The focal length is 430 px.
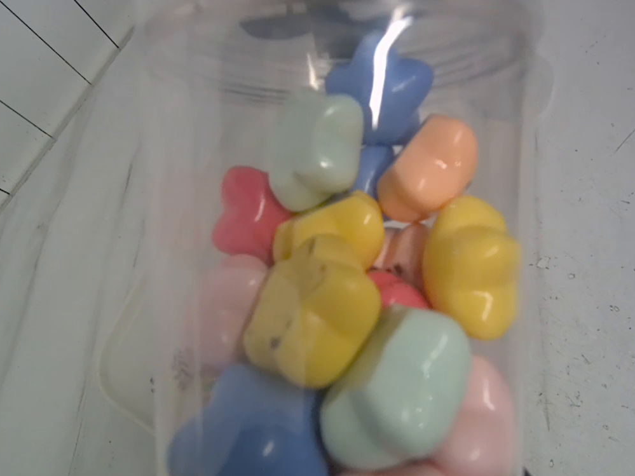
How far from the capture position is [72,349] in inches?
14.73

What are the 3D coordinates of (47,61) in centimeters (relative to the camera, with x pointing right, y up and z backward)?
(-30.2, 18.7, -49.2)

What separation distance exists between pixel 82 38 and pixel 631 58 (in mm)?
558

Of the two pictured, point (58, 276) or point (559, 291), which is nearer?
point (559, 291)

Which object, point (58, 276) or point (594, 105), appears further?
point (58, 276)

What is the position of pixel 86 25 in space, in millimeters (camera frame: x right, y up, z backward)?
(-270, 234, -510)

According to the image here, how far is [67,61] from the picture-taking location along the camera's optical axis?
50.8 cm

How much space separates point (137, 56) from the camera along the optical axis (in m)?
0.48

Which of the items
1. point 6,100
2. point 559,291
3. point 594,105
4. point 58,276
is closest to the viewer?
point 559,291

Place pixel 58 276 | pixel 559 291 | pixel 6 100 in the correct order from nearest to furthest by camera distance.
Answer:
pixel 559 291 < pixel 58 276 < pixel 6 100

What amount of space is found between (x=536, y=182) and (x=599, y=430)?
0.503 feet

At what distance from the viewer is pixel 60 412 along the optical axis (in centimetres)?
35.6

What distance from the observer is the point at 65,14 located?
490 millimetres

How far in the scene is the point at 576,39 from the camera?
1.087 ft

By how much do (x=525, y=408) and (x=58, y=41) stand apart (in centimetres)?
56.9

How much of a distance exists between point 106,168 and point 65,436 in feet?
0.76

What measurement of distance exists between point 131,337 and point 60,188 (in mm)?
189

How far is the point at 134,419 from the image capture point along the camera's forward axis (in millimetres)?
329

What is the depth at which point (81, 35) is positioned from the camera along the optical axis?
0.51 meters

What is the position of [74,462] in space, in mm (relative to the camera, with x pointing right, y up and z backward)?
(-182, -158, -337)

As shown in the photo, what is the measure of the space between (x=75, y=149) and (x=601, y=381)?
502 mm

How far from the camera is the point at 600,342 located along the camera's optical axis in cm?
25.6
